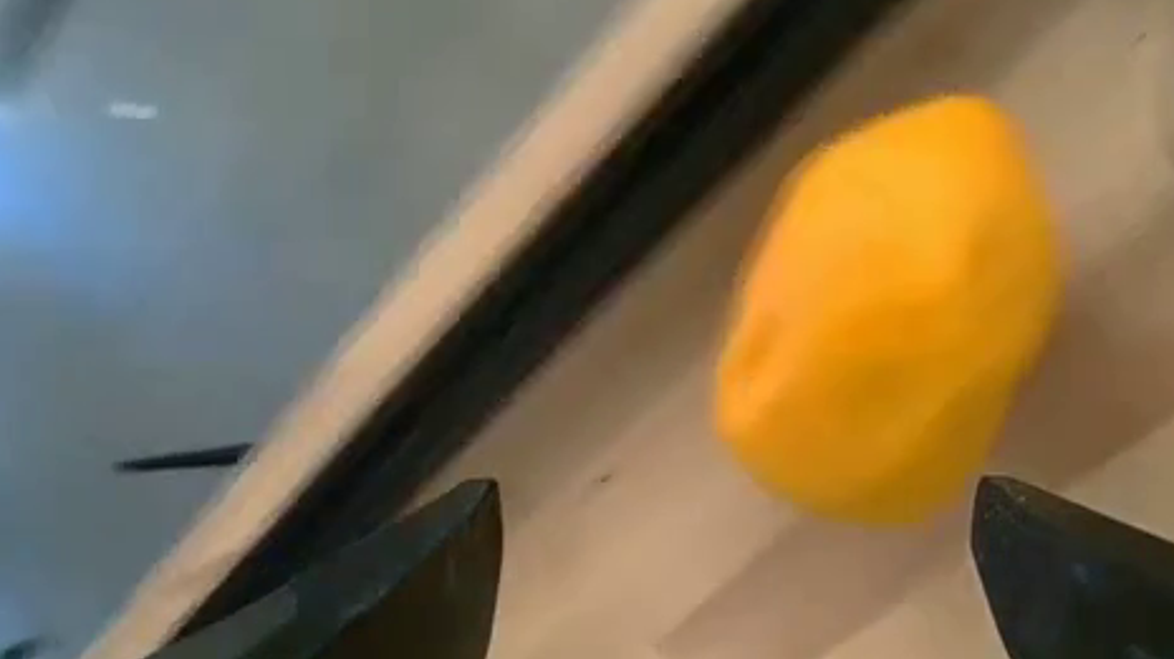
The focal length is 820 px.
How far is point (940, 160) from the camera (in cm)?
12.8
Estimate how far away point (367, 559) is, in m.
0.080
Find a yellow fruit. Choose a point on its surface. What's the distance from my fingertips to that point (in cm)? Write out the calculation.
Where the fingertips would meet: pixel (757, 516), depth ≈ 10.9 cm
Yellow fruit: pixel (900, 284), depth ≈ 12.5 cm
Ahead = object depth − fingertip depth = 12.5 − 10.9 = 1.6 cm
Right of the fingertips ≈ 2.3 cm
Down from the fingertips ≈ -3.3 cm
Straight-line distance = √(ahead² + right² + down²) = √(1.6² + 2.3² + (-3.3)²) = 4.3 cm
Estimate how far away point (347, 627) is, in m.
0.067
